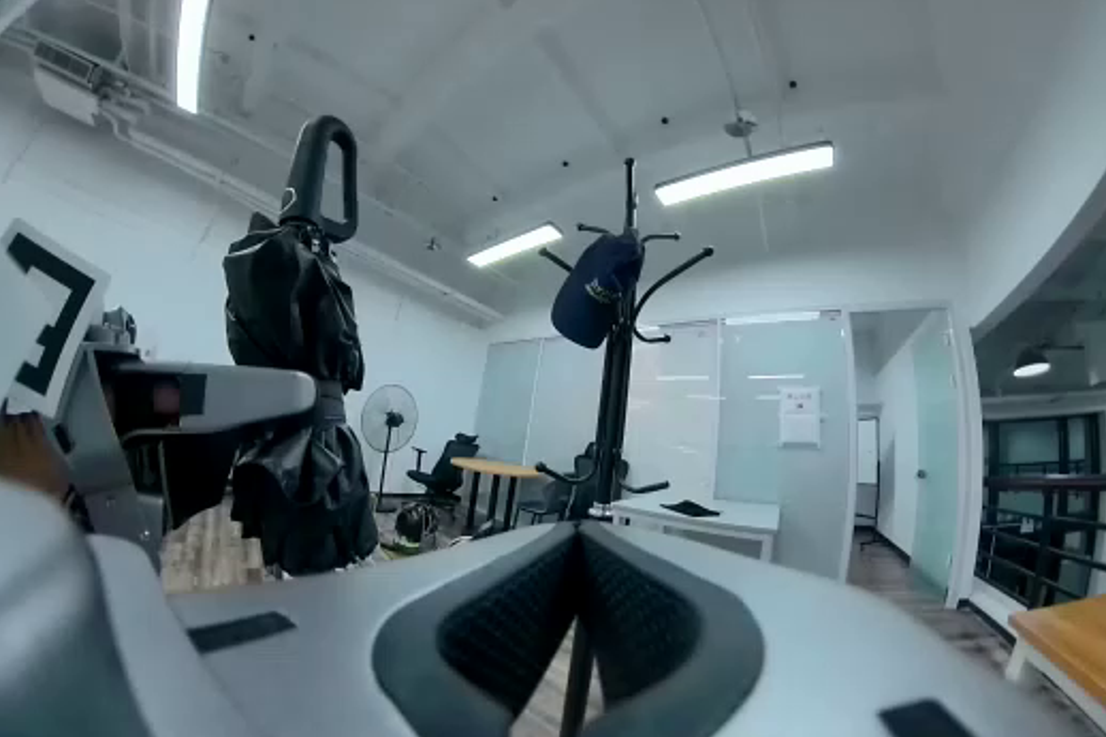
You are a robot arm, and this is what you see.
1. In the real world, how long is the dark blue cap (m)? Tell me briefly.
Looks like 0.231 meters.
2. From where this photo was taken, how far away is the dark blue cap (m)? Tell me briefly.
I'd estimate 0.577 meters.
